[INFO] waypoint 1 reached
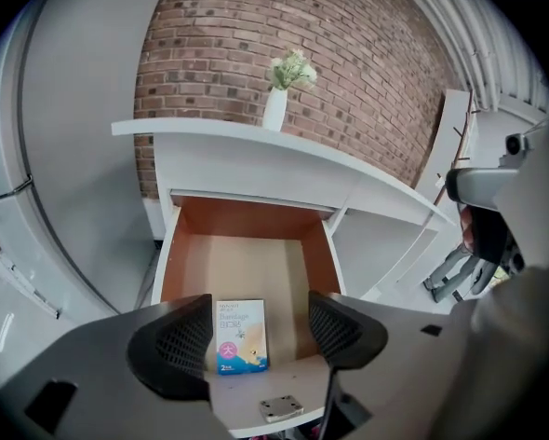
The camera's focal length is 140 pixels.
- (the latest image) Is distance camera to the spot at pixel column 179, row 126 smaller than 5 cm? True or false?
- false
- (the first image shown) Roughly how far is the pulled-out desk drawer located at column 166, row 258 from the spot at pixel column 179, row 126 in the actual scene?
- 17.2 cm
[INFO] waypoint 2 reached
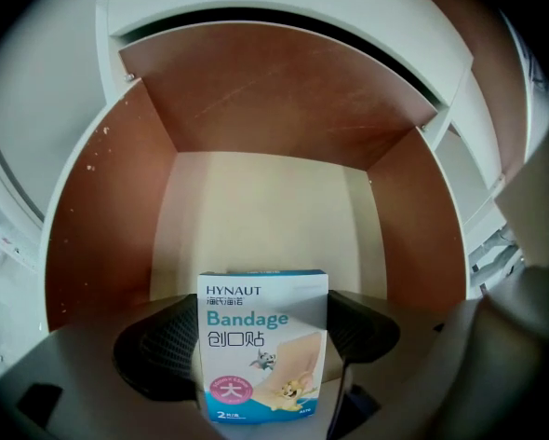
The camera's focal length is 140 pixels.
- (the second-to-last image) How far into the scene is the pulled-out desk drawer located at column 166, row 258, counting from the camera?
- It's roughly 16.7 cm from the lens.
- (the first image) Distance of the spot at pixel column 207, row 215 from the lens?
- Its depth is about 24.6 cm.
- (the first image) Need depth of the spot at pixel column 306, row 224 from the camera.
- Roughly 30.3 cm from the viewpoint.
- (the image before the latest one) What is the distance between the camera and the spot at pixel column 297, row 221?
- Looks like 29.1 cm.
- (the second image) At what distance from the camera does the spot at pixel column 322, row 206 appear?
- I'd say 15.3 cm.
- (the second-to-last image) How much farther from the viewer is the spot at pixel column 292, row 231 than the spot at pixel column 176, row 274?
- Depth difference is 12.4 cm.
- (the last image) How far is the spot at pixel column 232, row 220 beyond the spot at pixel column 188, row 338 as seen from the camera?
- Close to 7.7 cm.
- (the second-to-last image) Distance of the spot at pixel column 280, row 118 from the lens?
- 46.7 cm or so.
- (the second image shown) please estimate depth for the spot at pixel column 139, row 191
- The camera is 9.4 cm from the spot at pixel column 139, row 191.
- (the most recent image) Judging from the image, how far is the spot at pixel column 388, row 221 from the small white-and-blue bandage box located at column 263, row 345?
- Around 18.7 cm, point to point.
